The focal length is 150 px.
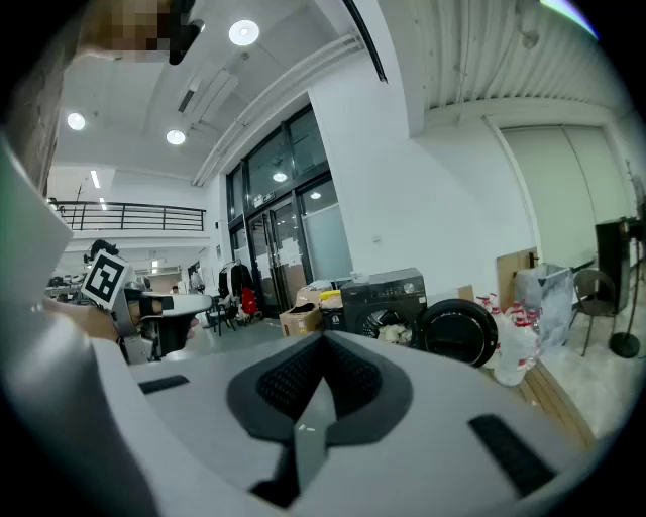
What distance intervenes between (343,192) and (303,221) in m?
1.08

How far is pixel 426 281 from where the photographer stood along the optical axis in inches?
61.11

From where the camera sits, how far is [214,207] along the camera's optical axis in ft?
13.63

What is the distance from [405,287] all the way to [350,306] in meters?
0.42

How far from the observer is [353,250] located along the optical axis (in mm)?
1997

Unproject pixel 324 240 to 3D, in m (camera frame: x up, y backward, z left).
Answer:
(0.280, -2.634, -0.044)

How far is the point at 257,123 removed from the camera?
300.7 cm

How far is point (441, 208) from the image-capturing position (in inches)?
55.75

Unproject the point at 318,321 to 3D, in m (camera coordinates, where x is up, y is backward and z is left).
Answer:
(-0.845, -1.889, 0.046)

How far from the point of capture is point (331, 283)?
250.8 cm

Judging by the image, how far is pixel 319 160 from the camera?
266.4cm

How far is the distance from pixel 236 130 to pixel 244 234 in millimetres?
2923

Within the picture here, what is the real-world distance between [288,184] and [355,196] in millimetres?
1619

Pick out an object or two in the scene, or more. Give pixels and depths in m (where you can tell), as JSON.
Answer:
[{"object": "clothes", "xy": [399, 330], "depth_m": 1.063}, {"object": "door", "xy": [459, 332]}, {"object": "machine", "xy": [384, 300], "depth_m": 0.978}]

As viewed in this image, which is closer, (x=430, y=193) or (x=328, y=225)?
(x=430, y=193)

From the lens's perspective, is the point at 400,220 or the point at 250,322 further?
the point at 250,322

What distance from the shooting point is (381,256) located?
71.61 inches

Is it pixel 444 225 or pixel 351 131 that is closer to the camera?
pixel 444 225
